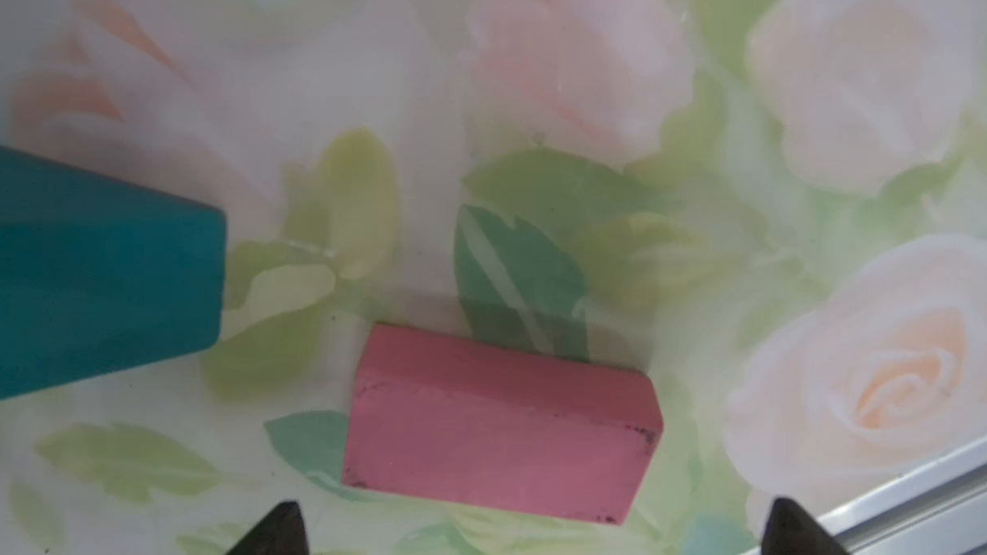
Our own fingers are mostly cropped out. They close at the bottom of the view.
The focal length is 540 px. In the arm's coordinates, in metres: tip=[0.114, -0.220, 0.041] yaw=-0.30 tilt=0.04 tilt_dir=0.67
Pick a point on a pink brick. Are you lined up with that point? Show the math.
Pink brick: at (496, 422)
Going straight down, the gripper lands at: (540, 468)
Error right in the picture: about -0.009 m
Error up in the picture: about 0.011 m
Picture right, in the arm's axes = (cos(yaw), sin(yaw)) = (cos(-0.30), sin(-0.30)) = (0.955, -0.296)
Picture up, in the arm's axes = (-sin(yaw), cos(yaw)) = (0.296, 0.955)
Move = error right * picture right + error up * picture up = -0.009 * (0.955, -0.296) + 0.011 * (0.296, 0.955) = (-0.005, 0.013) m
Goal = tip + move = (0.114, -0.220) + (-0.005, 0.013) = (0.109, -0.207) m
Length of the move = sqrt((-0.005)^2 + 0.013^2) = 0.014 m
Lined up (within 0.02 m)? 0.014 < 0.02, so yes
